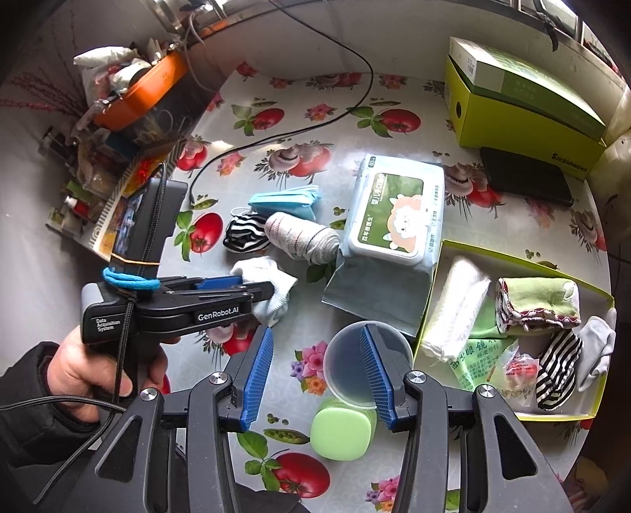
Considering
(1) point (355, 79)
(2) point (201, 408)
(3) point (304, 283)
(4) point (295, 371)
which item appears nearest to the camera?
(2) point (201, 408)

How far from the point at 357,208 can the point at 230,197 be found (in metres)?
0.225

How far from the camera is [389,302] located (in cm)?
20.4

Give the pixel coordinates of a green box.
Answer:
(525, 99)

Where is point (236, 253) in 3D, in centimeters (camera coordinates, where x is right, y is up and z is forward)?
(-10.4, 2.0, 31.0)

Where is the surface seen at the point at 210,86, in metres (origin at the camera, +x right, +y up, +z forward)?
(-0.258, 0.448, 0.431)

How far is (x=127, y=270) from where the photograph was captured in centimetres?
11.7

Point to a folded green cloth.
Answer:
(540, 300)

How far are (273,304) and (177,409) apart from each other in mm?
178

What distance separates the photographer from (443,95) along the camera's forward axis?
0.319 meters

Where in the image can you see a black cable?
[284, 134]

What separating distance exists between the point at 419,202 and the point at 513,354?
0.168m

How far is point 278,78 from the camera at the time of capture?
42.7 centimetres

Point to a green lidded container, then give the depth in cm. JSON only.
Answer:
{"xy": [341, 434], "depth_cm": 15.6}

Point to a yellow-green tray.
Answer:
(592, 292)

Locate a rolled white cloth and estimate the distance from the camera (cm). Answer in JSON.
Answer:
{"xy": [454, 312], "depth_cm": 18.7}

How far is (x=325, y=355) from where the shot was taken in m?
0.181

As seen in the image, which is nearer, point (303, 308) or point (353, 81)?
point (303, 308)

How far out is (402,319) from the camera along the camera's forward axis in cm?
20.4

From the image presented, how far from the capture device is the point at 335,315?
25.0 cm

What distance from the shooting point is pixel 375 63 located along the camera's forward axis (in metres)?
0.336

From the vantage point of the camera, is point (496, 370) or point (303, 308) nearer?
point (496, 370)

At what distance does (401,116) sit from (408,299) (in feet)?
1.008
